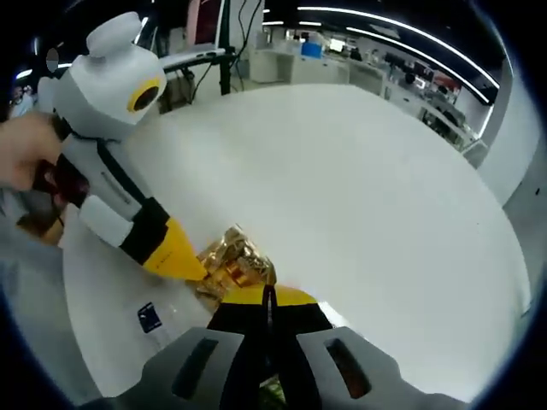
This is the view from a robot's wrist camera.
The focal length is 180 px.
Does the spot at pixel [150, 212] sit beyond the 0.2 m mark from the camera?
No.
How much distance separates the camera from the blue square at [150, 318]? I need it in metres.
0.105 m or so.
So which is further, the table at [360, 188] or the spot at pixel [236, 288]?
Looks like the table at [360, 188].
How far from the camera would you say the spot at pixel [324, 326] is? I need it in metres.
The depth is 0.062 m.
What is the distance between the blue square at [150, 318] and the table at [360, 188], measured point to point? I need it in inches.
About 10.7 in.
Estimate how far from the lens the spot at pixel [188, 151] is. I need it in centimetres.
24.3 cm.
